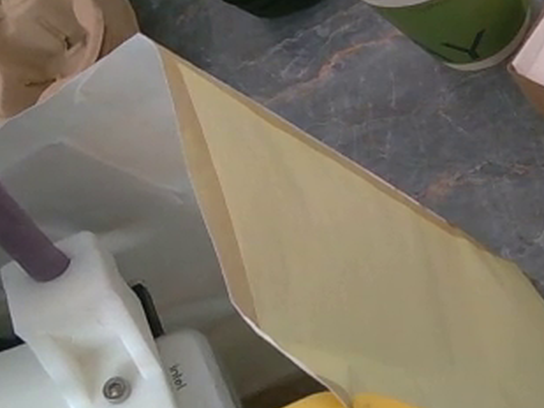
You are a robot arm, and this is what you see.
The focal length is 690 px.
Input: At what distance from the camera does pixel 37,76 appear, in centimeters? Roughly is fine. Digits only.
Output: 49
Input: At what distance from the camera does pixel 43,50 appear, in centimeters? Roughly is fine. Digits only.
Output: 50
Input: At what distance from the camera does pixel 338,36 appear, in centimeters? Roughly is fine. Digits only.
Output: 43
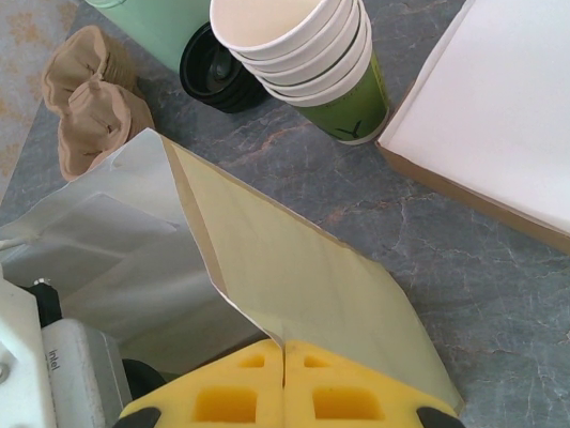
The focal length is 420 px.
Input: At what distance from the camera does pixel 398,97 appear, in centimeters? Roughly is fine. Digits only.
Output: 38
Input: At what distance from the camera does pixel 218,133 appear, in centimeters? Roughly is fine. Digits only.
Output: 47
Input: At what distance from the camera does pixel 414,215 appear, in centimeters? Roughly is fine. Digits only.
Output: 34
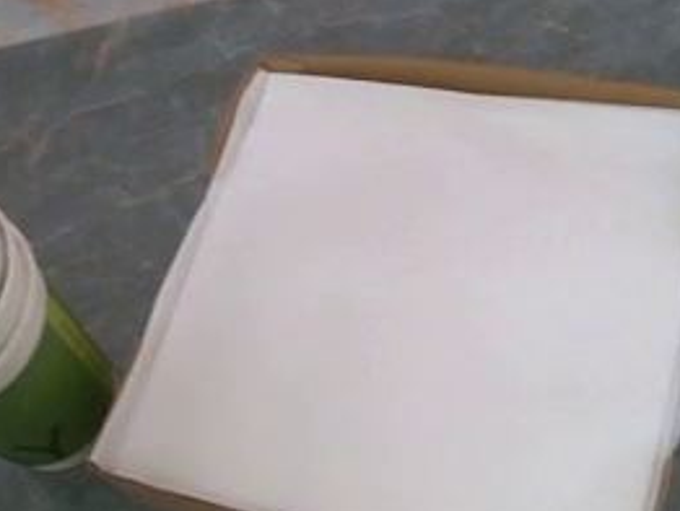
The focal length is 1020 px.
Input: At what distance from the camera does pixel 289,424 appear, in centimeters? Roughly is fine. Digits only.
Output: 39
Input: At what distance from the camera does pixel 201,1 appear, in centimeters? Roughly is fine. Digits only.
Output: 59
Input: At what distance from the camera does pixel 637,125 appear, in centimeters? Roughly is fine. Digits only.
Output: 42
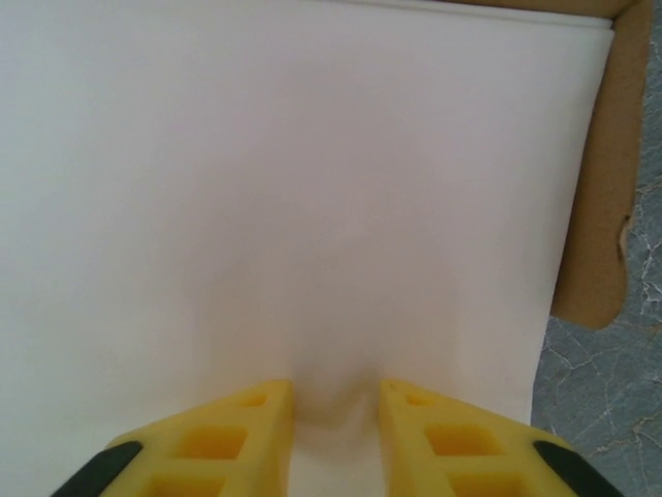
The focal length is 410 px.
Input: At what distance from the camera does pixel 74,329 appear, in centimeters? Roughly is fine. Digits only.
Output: 9
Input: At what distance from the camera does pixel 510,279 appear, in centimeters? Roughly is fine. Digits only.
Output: 9
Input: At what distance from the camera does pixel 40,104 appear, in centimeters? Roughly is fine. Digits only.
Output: 8
